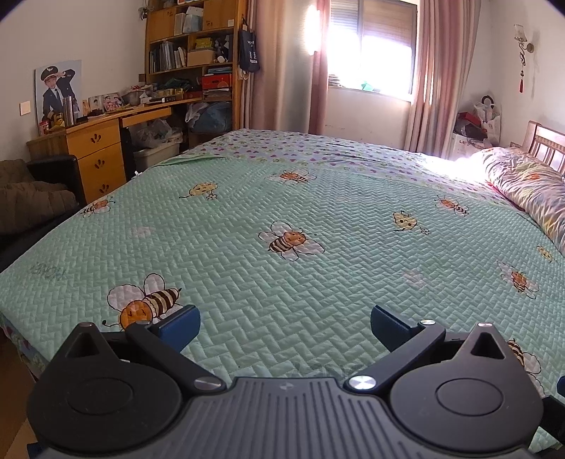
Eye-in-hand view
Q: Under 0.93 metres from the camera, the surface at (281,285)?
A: yes
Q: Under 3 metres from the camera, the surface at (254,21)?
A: yes
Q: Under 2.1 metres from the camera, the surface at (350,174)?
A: yes
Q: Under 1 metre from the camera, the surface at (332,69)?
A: no
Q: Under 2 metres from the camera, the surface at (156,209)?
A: yes
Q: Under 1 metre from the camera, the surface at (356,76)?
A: no
